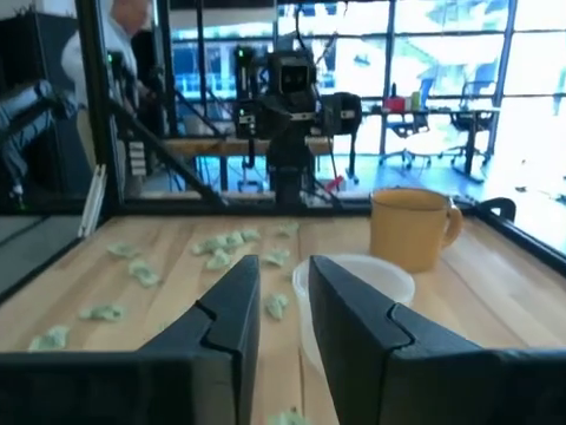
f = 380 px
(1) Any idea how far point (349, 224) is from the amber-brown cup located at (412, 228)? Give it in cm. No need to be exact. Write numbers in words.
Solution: twenty-one centimetres
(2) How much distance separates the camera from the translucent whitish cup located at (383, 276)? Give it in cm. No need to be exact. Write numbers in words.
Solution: thirty-eight centimetres
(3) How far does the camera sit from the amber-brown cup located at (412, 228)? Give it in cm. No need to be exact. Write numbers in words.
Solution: fifty-two centimetres
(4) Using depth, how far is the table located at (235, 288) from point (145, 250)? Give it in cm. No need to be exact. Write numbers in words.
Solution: fifty-six centimetres
